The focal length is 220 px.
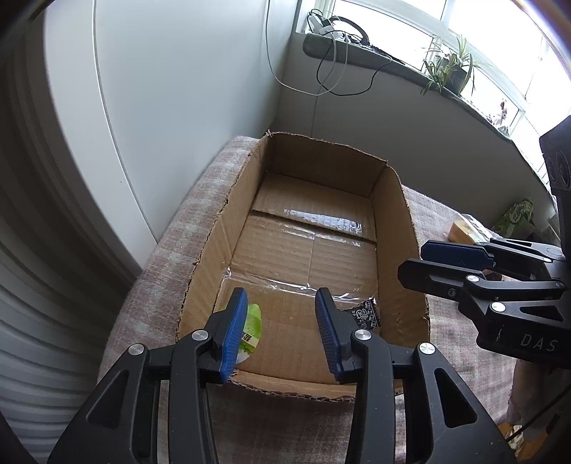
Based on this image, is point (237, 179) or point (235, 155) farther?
point (235, 155)

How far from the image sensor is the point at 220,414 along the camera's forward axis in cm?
12.4

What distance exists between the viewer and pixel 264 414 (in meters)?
0.130

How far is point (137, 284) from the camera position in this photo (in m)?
0.178

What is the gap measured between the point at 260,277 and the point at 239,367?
8.4 cm

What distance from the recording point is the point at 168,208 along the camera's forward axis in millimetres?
232

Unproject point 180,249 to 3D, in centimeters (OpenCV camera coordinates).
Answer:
(-10.3, 1.3, 20.8)

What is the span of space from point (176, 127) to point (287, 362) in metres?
0.248

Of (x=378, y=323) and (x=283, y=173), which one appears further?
(x=283, y=173)

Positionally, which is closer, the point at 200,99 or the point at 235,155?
the point at 200,99

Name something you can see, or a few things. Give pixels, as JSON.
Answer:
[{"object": "green pouch", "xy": [251, 328]}]

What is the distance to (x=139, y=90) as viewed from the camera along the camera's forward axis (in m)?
0.116

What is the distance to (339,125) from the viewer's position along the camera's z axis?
2.046 ft

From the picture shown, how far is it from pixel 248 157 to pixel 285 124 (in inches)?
21.89

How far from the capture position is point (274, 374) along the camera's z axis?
0.149m

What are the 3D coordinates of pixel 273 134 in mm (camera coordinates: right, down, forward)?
(-9, -125, 248)

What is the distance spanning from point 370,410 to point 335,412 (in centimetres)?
13.8

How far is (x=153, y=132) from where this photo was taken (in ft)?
0.527
